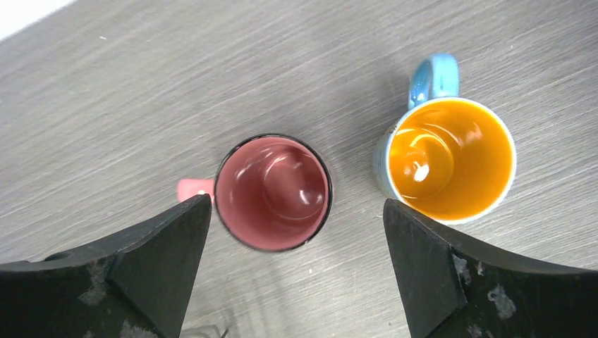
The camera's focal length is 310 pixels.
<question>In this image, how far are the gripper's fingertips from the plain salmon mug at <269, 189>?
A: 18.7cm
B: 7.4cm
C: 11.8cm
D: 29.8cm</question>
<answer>A</answer>
